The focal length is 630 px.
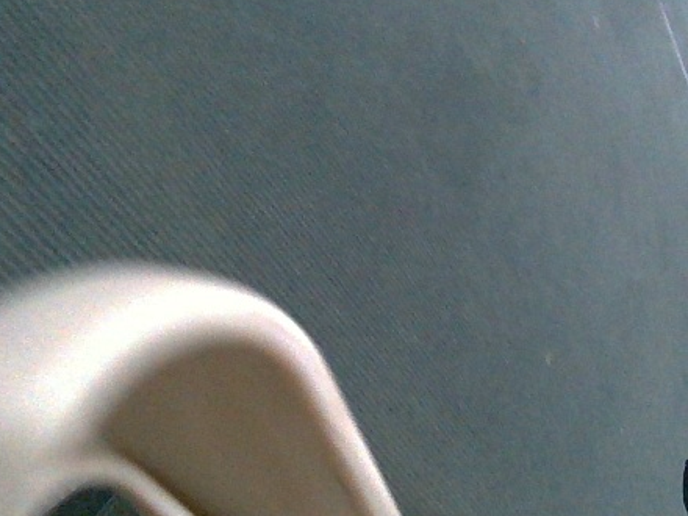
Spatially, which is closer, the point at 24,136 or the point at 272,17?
the point at 24,136

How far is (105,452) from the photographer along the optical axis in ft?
0.26

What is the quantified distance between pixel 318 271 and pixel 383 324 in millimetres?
33

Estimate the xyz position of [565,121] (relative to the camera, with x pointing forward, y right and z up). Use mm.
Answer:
(441, 156, 96)

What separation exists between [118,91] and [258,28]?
6.7 cm

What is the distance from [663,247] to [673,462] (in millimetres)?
220

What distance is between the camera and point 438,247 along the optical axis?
9.88 inches

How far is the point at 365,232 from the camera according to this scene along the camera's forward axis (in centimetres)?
21.7

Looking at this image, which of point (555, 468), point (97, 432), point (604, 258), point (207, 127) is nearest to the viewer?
point (97, 432)

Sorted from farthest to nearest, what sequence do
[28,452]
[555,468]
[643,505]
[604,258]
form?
1. [604,258]
2. [643,505]
3. [555,468]
4. [28,452]

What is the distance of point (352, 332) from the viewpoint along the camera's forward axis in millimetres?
195

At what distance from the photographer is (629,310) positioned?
424 mm

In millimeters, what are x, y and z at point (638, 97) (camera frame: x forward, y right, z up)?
(666, 315, 172)

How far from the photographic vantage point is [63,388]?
0.07 meters

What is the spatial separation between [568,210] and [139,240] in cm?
30.7

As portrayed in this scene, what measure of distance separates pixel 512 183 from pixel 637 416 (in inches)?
6.80

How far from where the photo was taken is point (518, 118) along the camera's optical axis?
1.204 feet

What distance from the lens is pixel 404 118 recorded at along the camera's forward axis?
0.26 metres

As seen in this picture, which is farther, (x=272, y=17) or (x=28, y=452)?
(x=272, y=17)

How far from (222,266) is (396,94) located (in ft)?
0.43

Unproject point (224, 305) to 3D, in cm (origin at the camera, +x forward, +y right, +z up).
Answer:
(15.0, -2.8, -1.1)

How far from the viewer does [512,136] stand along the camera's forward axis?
0.35 meters

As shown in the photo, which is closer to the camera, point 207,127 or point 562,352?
point 207,127
